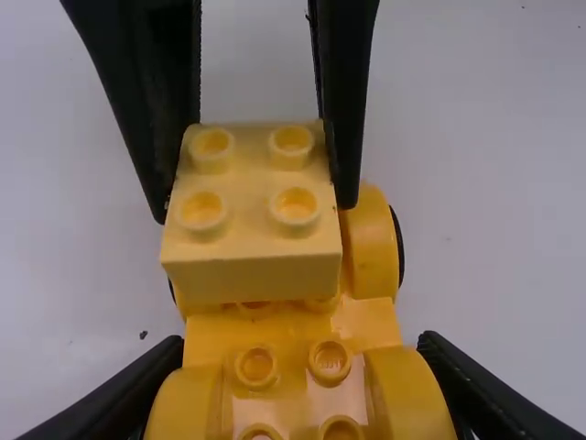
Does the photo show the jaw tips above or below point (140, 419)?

above

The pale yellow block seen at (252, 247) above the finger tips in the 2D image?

yep

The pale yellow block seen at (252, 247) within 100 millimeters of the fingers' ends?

yep

